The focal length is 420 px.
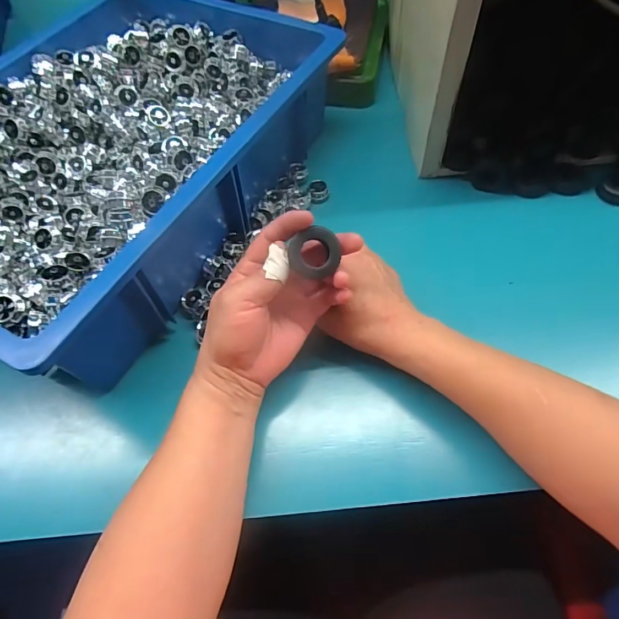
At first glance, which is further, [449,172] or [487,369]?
[449,172]

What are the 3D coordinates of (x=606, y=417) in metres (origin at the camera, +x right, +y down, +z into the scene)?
(0.176, 0.064, 0.248)

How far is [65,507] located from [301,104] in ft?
1.368

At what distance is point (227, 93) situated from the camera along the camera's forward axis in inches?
19.26

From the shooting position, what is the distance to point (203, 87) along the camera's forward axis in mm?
494

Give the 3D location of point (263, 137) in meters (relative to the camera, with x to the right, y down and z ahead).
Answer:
(-0.043, -0.160, 0.391)

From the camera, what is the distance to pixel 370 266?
34.1 cm

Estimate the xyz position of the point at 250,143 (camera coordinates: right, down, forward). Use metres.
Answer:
(-0.053, -0.149, 0.376)

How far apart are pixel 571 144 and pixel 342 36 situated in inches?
11.16

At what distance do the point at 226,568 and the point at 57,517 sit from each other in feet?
0.447

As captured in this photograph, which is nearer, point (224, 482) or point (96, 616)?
point (96, 616)

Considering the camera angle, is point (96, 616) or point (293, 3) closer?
point (96, 616)

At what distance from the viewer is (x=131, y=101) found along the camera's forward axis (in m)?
0.450

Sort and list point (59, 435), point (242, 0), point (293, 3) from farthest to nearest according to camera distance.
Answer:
point (242, 0) > point (293, 3) > point (59, 435)

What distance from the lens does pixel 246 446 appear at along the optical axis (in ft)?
1.000

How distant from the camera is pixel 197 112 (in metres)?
0.473

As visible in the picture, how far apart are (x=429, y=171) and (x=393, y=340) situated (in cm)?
25.3

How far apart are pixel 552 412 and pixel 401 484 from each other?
4.67 inches

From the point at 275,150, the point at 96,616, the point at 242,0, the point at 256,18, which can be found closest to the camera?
the point at 96,616

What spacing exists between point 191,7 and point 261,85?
0.510ft

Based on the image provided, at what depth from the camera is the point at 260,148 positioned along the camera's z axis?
0.396m

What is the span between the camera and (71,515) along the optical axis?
12.28 inches

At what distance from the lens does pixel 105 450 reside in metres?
0.340
